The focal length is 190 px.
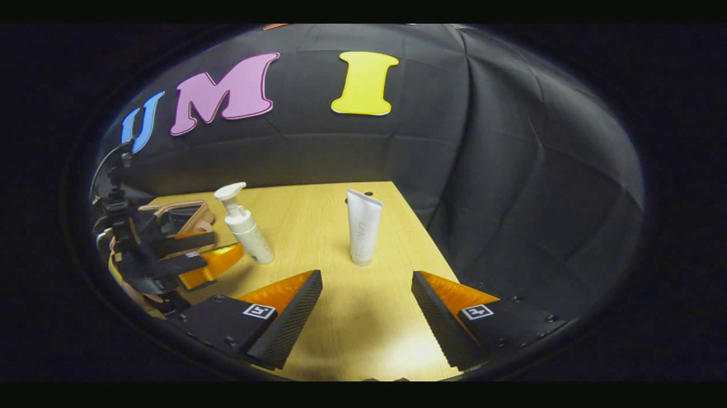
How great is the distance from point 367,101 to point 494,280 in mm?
910

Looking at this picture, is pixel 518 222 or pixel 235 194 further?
pixel 518 222

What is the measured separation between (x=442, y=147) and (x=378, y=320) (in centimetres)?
63.6

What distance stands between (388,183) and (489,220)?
426mm

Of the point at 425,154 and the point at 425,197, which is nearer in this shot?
the point at 425,154

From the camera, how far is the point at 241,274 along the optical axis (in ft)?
0.881

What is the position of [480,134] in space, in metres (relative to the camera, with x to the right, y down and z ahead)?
(0.415, -0.282, 0.522)

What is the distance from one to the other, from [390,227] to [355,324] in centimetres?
26.2

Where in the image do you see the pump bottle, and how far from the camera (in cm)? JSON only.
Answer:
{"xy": [244, 224], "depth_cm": 23.9}

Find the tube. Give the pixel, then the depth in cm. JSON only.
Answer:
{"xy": [363, 227], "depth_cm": 26.1}

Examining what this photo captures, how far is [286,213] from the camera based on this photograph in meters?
0.456

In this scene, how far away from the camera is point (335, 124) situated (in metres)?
0.482

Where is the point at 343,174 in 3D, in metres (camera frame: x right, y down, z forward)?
(-0.066, -0.110, 0.603)

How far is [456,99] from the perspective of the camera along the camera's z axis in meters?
0.487

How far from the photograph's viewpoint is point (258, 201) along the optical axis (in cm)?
50.1

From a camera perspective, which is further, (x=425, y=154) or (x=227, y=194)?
(x=425, y=154)

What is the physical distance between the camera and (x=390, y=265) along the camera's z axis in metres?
0.322

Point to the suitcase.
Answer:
[182,217]

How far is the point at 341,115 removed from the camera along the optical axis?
46.6 centimetres

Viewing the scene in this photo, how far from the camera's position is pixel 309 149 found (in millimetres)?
514
